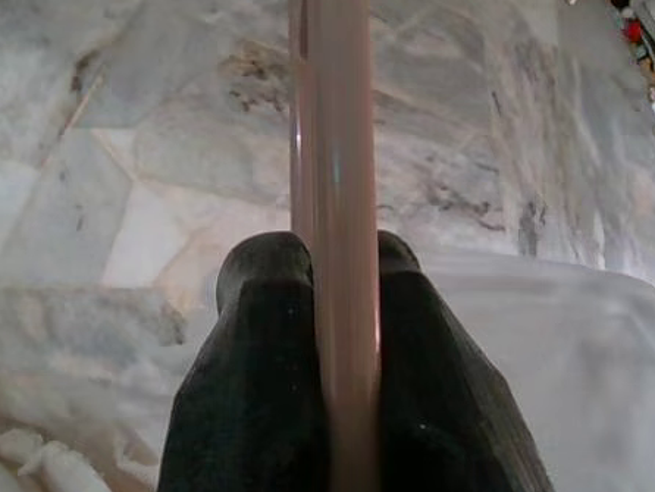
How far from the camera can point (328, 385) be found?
0.202ft

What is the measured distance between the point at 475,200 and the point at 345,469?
4.339 ft

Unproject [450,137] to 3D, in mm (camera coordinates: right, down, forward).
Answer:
(267, -239, 1336)

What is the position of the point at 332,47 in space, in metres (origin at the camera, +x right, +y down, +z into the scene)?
(0.000, -0.023, 0.071)

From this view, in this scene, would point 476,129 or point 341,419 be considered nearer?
point 341,419

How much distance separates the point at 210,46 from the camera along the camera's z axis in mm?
1018

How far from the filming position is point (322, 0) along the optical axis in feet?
0.238

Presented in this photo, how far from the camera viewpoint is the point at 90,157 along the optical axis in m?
0.861

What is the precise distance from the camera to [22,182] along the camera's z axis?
0.803 metres

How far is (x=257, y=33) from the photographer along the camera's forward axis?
1.086 metres

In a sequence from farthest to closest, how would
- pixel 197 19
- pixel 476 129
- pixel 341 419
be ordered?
pixel 476 129
pixel 197 19
pixel 341 419

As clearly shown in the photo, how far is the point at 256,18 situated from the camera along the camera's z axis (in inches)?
42.96

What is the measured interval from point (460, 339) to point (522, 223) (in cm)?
142.3

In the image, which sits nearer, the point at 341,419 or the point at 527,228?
the point at 341,419

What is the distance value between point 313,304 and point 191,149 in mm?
928

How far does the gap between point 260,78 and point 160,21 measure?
194mm

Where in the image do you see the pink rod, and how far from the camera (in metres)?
[322, 77], 0.071 metres

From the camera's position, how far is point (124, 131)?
89.8cm
